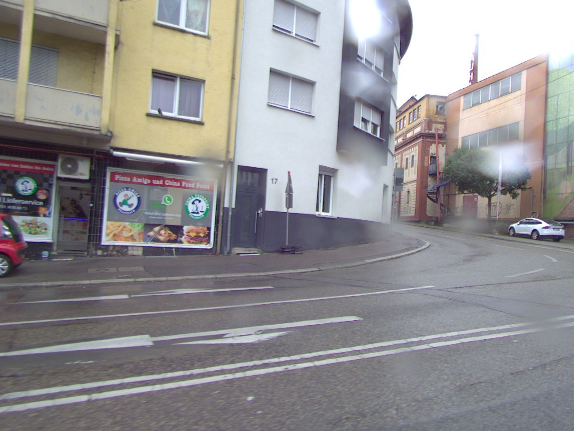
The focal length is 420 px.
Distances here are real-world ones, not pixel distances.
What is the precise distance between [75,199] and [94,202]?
5446 mm

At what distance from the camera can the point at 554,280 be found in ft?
32.3

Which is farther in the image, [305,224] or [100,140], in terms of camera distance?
[305,224]

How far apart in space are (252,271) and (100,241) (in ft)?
17.6

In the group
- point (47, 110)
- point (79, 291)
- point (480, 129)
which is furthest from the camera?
point (480, 129)

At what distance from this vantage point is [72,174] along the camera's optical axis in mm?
12817

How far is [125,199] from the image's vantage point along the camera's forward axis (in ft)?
45.6

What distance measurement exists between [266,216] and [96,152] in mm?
6194

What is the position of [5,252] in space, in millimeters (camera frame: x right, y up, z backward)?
(-6548, -826, -9845)

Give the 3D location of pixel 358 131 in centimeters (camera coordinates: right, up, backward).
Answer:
(322, 361, -1873)

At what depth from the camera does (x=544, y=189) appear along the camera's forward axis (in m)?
40.6

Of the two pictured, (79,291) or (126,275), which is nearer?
(126,275)

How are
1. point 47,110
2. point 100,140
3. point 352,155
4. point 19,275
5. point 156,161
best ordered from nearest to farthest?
point 19,275 → point 47,110 → point 100,140 → point 156,161 → point 352,155

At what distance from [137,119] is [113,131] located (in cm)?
84

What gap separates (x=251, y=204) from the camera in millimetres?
16039

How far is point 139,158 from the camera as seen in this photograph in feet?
45.3

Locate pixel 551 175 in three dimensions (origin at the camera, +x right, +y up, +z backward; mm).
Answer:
(25446, 3706, -39833)

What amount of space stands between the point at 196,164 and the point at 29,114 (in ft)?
16.4

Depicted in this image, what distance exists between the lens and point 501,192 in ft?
149

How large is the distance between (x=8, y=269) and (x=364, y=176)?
14.5 m

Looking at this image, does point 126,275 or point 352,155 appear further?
point 352,155

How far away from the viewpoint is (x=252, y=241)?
52.7 feet

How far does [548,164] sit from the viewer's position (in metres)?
40.3
